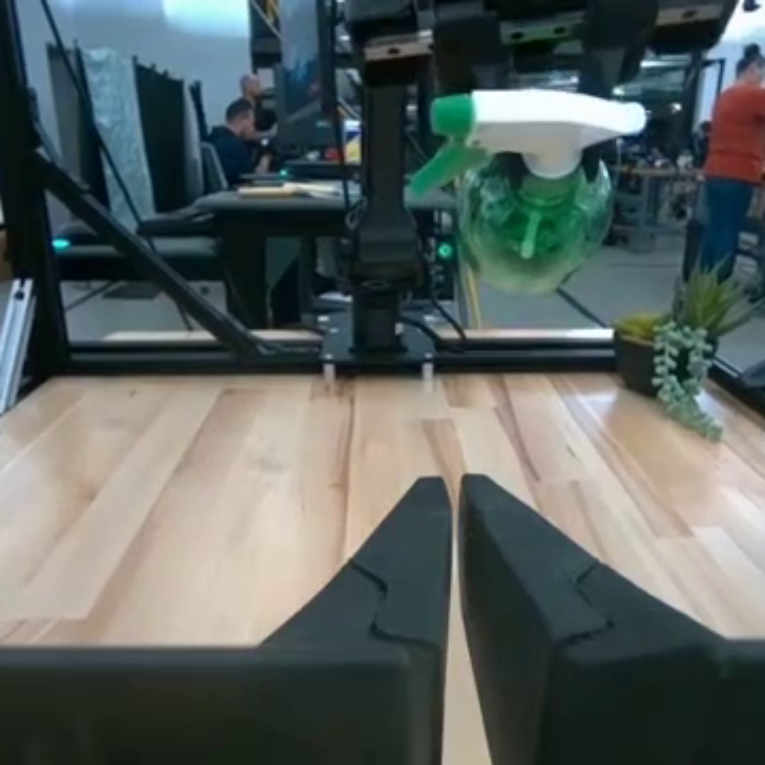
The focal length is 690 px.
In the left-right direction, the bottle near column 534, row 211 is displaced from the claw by 0.062 m to the right.
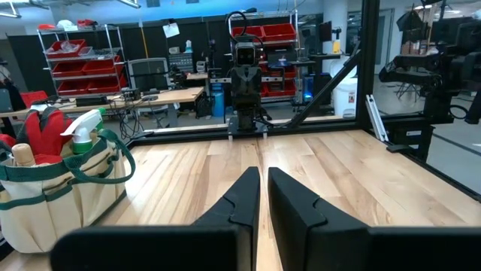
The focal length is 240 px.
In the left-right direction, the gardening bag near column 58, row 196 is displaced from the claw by 0.258 m to the left.
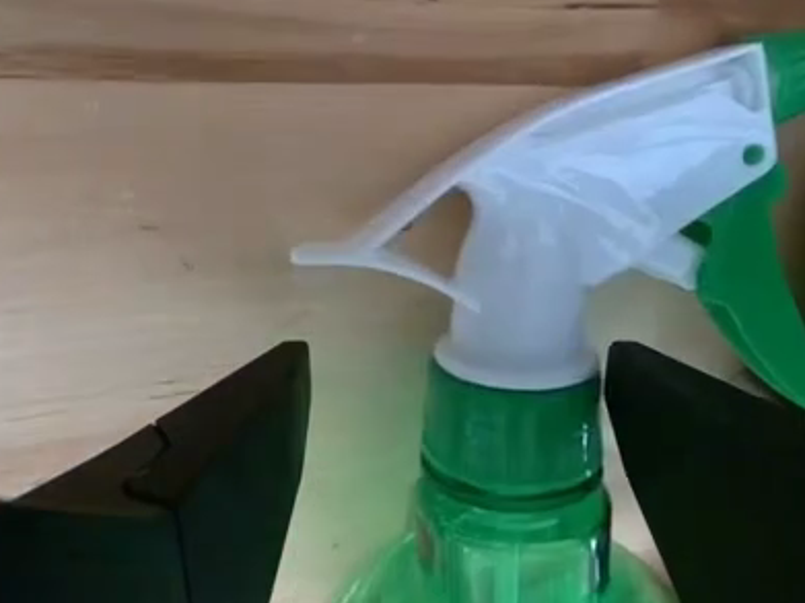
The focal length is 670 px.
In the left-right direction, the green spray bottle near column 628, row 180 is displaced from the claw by 0.026 m to the right.
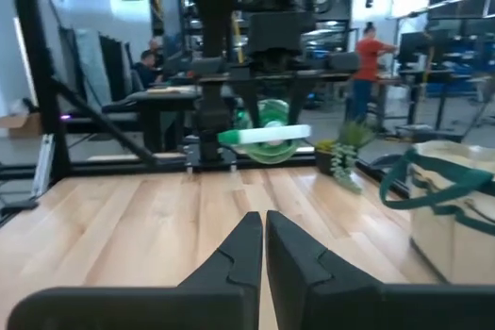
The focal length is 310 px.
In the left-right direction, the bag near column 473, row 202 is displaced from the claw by 0.218 m to the right.
